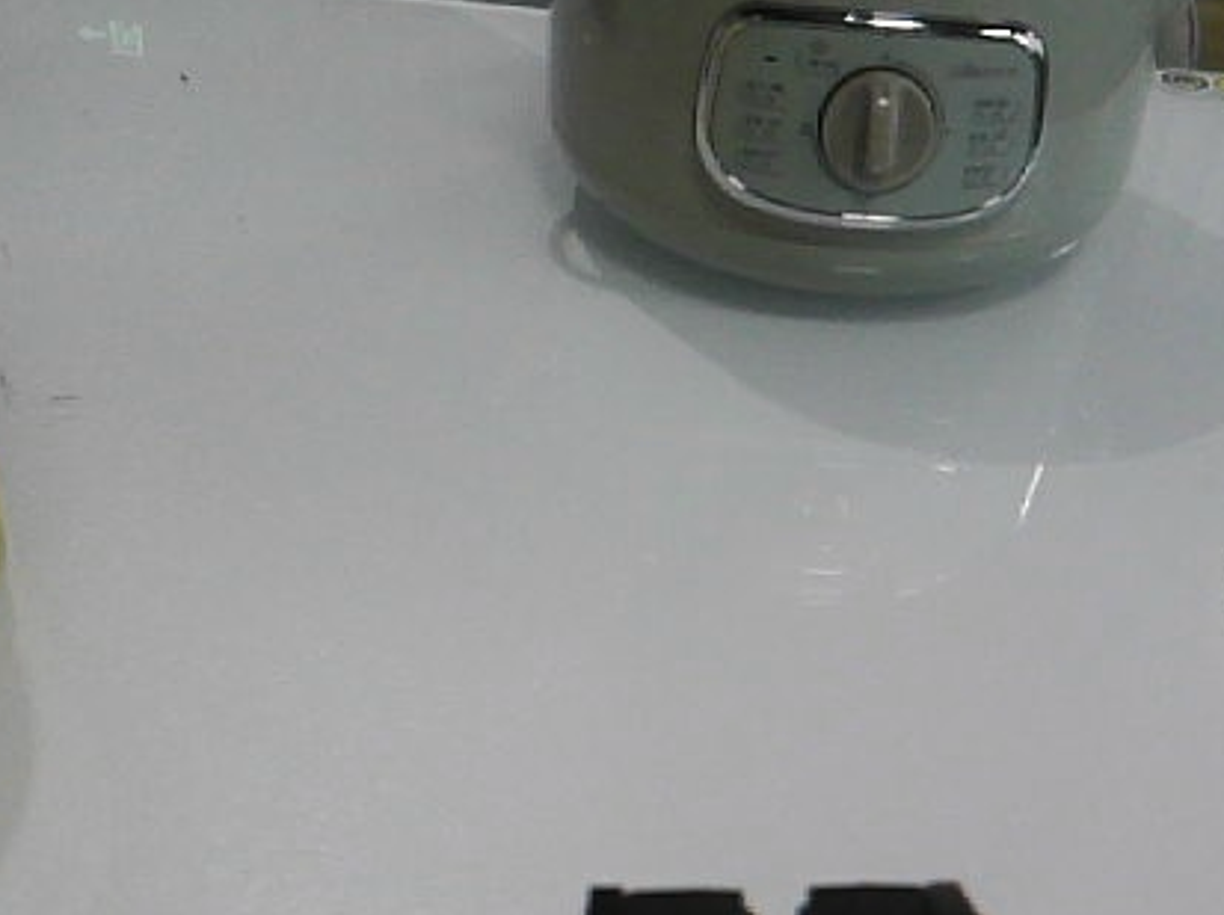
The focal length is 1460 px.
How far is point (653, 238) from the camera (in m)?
0.57
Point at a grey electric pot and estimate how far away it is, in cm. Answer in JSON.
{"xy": [819, 111], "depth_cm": 50.0}
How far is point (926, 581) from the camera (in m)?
0.45
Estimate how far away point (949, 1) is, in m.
0.49
